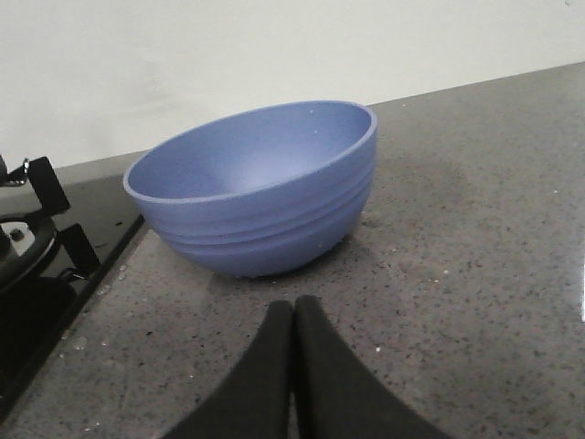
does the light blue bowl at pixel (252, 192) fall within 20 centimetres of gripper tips yes
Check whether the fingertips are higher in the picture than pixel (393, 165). no
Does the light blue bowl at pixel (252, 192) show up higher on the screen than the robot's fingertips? yes
